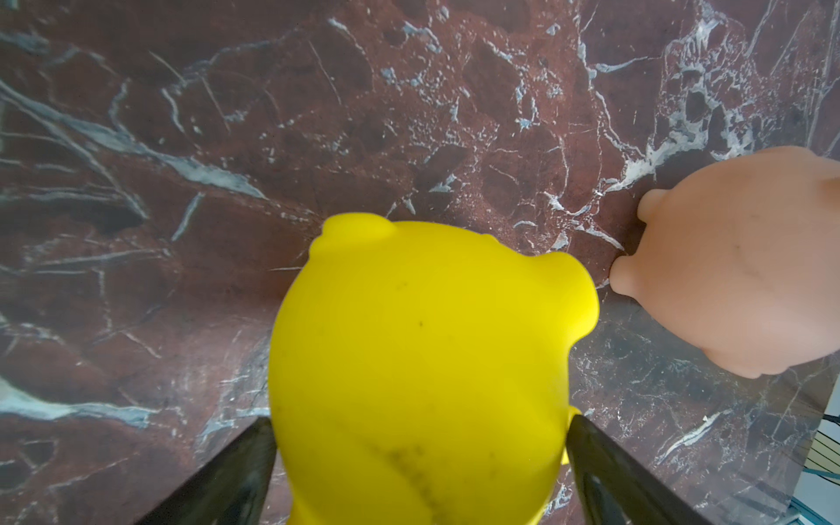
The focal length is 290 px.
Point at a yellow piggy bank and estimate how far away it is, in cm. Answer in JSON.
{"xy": [418, 364], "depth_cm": 7.1}
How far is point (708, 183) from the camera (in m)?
0.174
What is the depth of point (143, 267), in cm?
11.9
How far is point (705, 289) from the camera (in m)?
0.160
